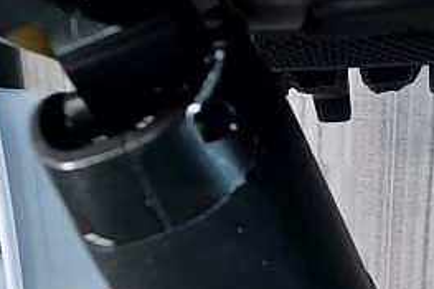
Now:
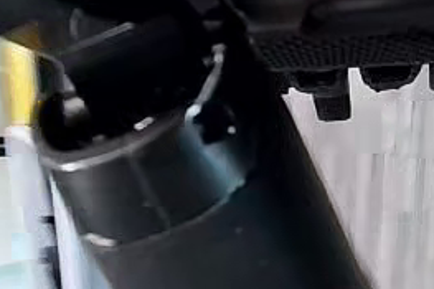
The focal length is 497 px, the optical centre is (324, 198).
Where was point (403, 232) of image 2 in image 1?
hidden
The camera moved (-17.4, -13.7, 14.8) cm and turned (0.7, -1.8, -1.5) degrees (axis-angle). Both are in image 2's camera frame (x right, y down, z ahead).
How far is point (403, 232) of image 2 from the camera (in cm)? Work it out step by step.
Same point in image 1: hidden, so can't triangulate
Estimated depth ≈ 90.5 cm
